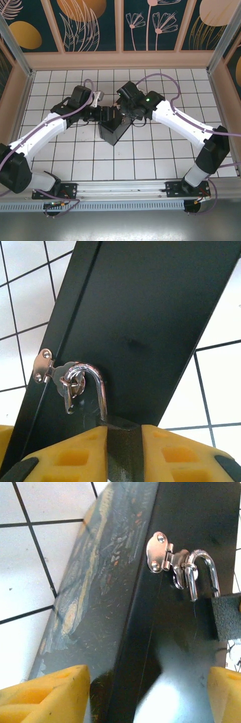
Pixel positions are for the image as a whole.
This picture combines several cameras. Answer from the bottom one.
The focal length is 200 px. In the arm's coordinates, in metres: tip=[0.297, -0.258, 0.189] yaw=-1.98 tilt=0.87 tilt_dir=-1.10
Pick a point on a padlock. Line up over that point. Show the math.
Padlock: pixel (227, 620)
Going straight down, the gripper lands at: (148, 675)
Error right in the picture ≈ 0.051 m
Error up in the picture ≈ 0.028 m
Picture right, in the arm's axes = (cos(yaw), sin(yaw)) = (cos(-1.98), sin(-1.98)) = (-0.398, -0.917)
Picture up, in the arm's axes = (-sin(yaw), cos(yaw)) = (0.917, -0.398)
Move = error right · picture right + error up · picture up = 0.051 · (-0.398, -0.917) + 0.028 · (0.917, -0.398) = (0.005, -0.058) m
Target = tip + move = (0.297, -0.258) + (0.005, -0.058) = (0.302, -0.316) m
Length of the move = √(0.005² + (-0.058)²) = 0.058 m
Lined up before moving (within 0.02 m)? 0.058 ≥ 0.02, so no
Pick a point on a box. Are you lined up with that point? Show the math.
Box: pixel (107, 597)
Going straight down, the gripper lands at: (148, 675)
Error right in the picture ≈ -0.010 m
Error up in the picture ≈ 0.040 m
Picture right, in the arm's axes = (cos(yaw), sin(yaw)) = (cos(-1.98), sin(-1.98)) = (-0.398, -0.917)
Picture up, in the arm's axes = (-sin(yaw), cos(yaw)) = (0.917, -0.398)
Move = error right · picture right + error up · picture up = -0.010 · (-0.398, -0.917) + 0.040 · (0.917, -0.398) = (0.041, -0.007) m
Target = tip + move = (0.297, -0.258) + (0.041, -0.007) = (0.338, -0.265) m
Length of the move = √(0.041² + (-0.007)²) = 0.042 m
Lined up (within 0.02 m)? 0.042 ≥ 0.02, so no
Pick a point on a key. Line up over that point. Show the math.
Key: pixel (237, 658)
Going straight down, the gripper lands at: (148, 675)
Error right in the picture ≈ 0.381 m
Error up in the picture ≈ -0.029 m (measured in the arm's xy plane; from this camera angle, the point appears above the landing spot)
Picture right, in the arm's axes = (cos(yaw), sin(yaw)) = (cos(-1.98), sin(-1.98)) = (-0.398, -0.917)
Picture up, in the arm's axes = (-sin(yaw), cos(yaw)) = (0.917, -0.398)
Move = error right · picture right + error up · picture up = 0.381 · (-0.398, -0.917) + (-0.029) · (0.917, -0.398) = (-0.178, -0.338) m
Target = tip + move = (0.297, -0.258) + (-0.178, -0.338) = (0.119, -0.596) m
Length of the move = √((-0.178)² + (-0.338)²) = 0.382 m
Lined up before moving (within 0.02 m)? 0.382 ≥ 0.02, so no
